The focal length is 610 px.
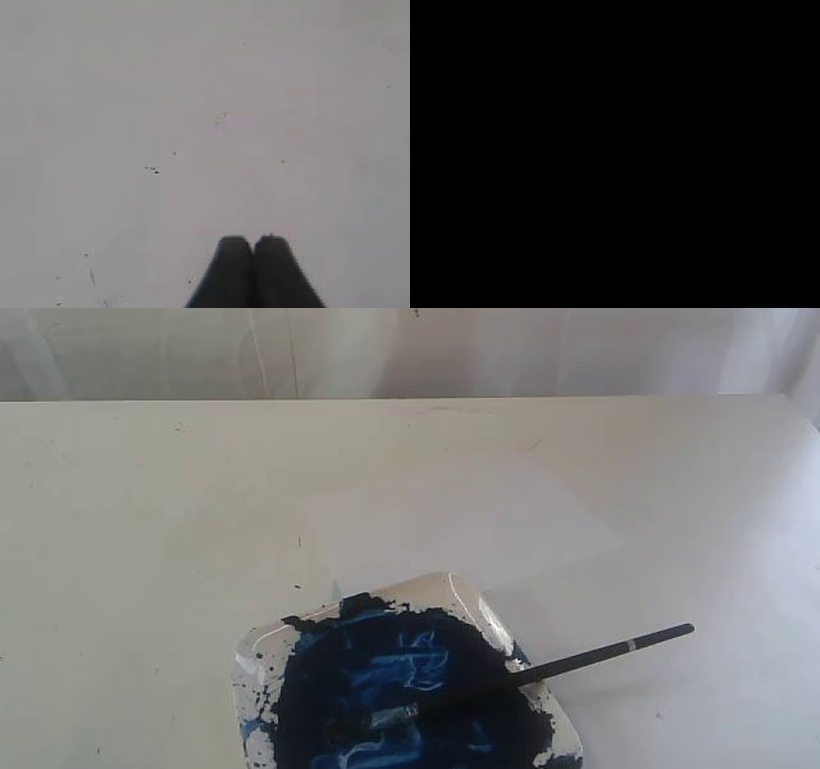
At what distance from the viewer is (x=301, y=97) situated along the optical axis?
36.7 centimetres

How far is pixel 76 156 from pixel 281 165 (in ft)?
0.37

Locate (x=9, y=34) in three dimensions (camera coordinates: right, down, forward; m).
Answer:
(-0.133, -0.082, 0.425)

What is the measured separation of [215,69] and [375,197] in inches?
5.36

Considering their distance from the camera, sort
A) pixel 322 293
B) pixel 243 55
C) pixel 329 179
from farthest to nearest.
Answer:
pixel 243 55
pixel 329 179
pixel 322 293

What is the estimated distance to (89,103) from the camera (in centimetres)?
37.1

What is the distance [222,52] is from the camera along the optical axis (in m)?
0.40

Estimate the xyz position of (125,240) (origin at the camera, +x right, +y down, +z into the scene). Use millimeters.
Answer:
(-38, 41, 300)

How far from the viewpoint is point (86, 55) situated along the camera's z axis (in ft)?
1.33

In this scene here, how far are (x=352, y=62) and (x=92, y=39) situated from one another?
0.17 metres

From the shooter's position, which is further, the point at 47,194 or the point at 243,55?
the point at 243,55

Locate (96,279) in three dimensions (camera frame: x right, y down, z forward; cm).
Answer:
(-4.9, 5.7, 28.6)

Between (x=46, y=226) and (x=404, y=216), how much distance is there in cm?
17.6

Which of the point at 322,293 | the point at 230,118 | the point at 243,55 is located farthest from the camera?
the point at 243,55

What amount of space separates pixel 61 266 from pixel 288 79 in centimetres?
17.7

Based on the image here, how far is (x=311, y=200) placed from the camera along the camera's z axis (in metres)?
0.31

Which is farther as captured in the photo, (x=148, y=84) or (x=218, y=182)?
(x=148, y=84)

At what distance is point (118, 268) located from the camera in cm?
29.0

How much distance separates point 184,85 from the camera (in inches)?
14.94

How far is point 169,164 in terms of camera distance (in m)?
0.33

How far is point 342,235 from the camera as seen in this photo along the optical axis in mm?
296

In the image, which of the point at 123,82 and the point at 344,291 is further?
the point at 123,82

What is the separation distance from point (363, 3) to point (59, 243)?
0.28 m
